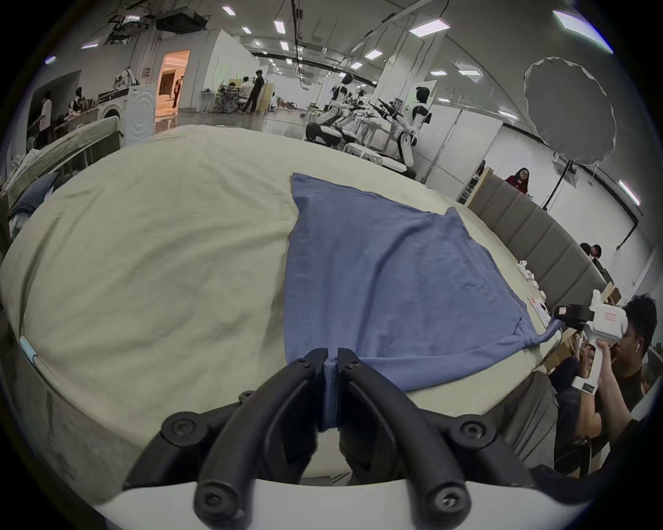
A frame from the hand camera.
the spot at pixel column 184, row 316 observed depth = 138 mm
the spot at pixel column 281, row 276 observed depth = 209 mm
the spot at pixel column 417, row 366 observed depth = 153 mm
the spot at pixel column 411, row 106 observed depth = 1893 mm
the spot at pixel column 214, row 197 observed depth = 272 mm
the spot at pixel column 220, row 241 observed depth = 213 mm
